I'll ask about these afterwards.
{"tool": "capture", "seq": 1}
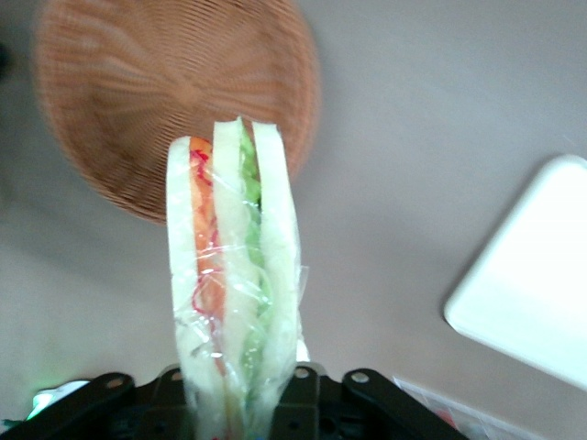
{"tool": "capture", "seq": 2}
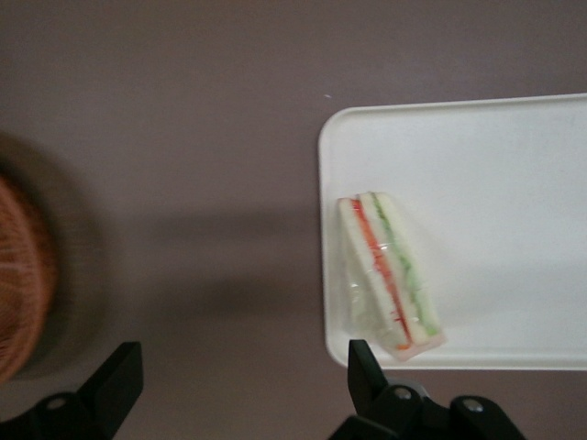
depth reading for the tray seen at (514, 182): 33.4 cm.
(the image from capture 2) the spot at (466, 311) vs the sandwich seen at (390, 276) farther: The spot at (466, 311).
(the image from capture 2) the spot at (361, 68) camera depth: 33.1 cm.
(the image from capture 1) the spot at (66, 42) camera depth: 36.9 cm.
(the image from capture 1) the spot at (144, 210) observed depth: 41.5 cm.
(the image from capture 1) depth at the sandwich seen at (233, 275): 11.3 cm.
